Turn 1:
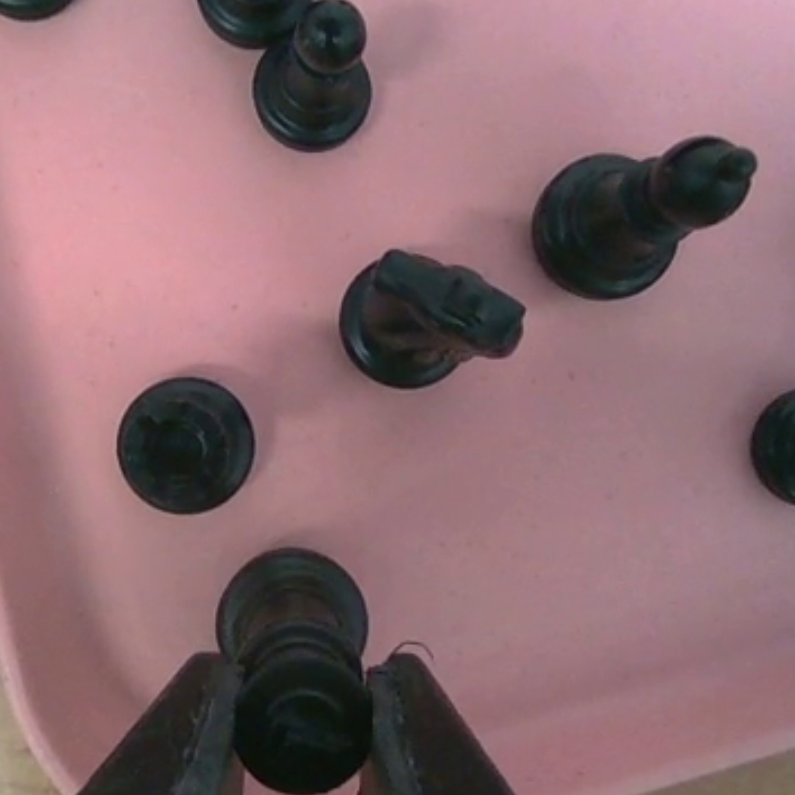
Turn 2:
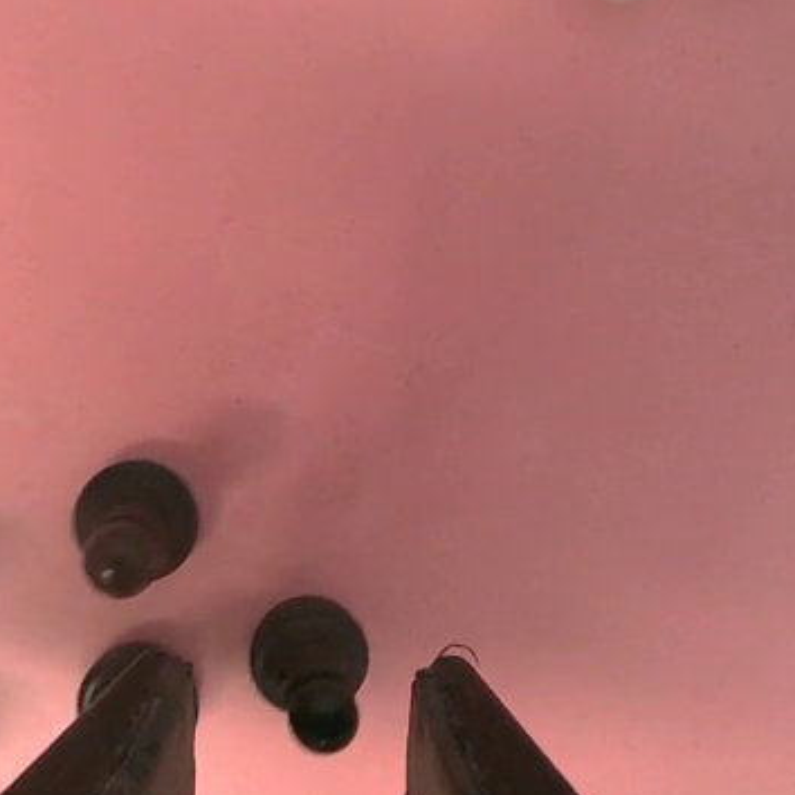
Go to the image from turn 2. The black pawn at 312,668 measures 1.4 centimeters across.
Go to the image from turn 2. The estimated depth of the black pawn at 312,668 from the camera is 10.6 centimeters.
